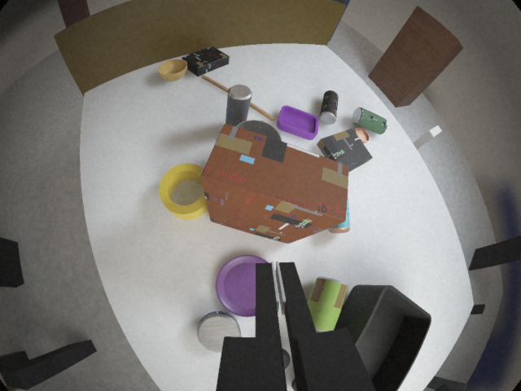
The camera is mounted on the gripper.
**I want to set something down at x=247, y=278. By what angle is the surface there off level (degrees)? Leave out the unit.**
0

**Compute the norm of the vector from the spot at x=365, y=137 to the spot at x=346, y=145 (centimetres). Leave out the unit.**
14.1

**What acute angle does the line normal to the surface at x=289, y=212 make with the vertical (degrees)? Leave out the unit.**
90

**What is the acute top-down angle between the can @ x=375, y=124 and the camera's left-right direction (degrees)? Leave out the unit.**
7

